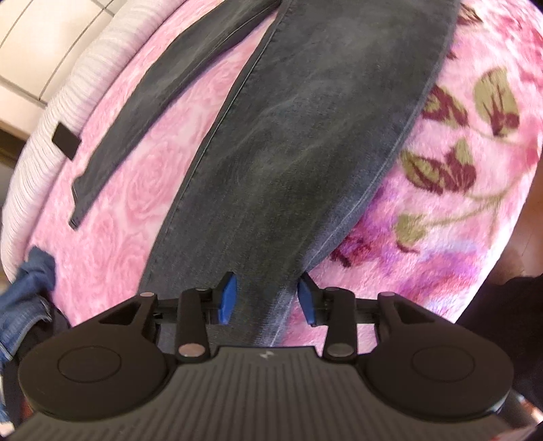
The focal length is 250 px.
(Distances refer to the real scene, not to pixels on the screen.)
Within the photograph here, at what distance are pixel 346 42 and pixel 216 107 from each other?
17.1 centimetres

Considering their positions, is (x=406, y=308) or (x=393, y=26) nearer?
(x=406, y=308)

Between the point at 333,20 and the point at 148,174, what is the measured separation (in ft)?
1.019

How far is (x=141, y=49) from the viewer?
60.0cm

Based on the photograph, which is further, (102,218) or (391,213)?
(102,218)

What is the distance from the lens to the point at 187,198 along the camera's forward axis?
0.244 meters

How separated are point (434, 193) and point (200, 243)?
0.619 ft

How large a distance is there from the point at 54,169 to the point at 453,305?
3.325 ft

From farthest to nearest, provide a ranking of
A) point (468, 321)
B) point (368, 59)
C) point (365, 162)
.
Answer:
point (368, 59) → point (365, 162) → point (468, 321)

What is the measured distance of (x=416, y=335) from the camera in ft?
0.206

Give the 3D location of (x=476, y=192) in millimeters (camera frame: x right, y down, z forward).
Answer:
(130, -20, 120)

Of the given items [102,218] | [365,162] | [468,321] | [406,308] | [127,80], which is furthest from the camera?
[127,80]

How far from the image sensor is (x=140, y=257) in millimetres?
276

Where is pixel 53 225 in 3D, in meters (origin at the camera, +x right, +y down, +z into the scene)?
(-0.646, 0.001, 0.556)

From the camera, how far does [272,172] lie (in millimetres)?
194

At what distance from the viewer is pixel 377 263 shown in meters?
0.144

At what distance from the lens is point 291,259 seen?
0.166 m

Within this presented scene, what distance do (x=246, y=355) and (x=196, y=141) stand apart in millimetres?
269

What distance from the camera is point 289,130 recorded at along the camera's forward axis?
199 millimetres

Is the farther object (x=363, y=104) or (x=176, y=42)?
(x=176, y=42)

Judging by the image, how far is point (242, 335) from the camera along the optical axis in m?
0.169

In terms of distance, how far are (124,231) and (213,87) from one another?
0.756 feet

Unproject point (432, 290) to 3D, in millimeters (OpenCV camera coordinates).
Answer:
(95, 38, 123)
